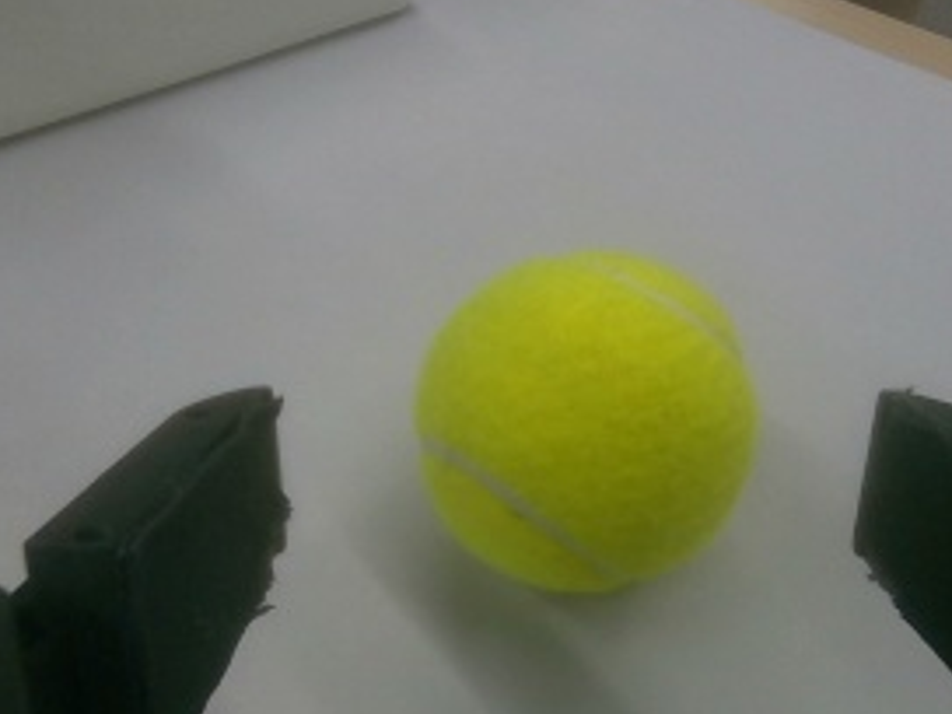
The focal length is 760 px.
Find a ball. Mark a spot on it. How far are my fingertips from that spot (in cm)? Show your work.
Where the fingertips would meet: pixel (562, 421), depth ≈ 11.2 cm
Ball: pixel (586, 418), depth ≈ 12.7 cm
Ahead = object depth - fingertip depth = 12.7 - 11.2 = 1.5 cm
Right of the fingertips ≈ 0.5 cm
Down from the fingertips ≈ 0.0 cm
Total distance = sqrt(ahead^2 + right^2 + down^2) = sqrt(1.5^2 + 0.5^2 + 0.0^2) = 1.6 cm
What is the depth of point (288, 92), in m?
0.30
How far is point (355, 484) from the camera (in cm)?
18.4
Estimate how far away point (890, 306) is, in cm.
23.3
